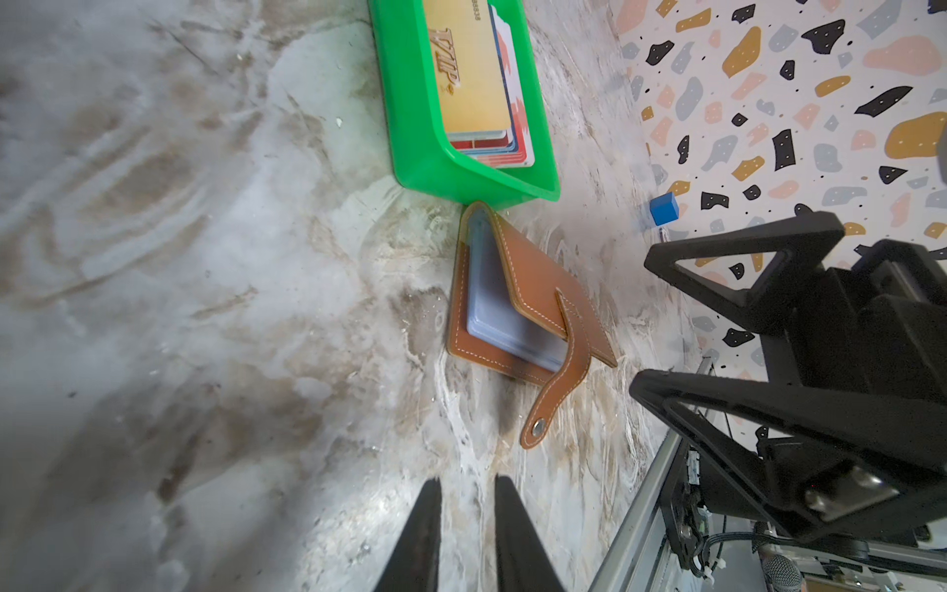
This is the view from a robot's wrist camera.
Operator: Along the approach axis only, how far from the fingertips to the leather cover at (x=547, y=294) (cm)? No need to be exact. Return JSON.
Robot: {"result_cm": 9}
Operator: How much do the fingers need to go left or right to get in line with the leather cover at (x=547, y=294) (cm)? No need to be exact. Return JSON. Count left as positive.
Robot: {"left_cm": -4}
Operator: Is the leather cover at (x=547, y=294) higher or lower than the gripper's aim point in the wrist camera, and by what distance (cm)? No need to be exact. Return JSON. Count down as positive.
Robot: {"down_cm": -2}
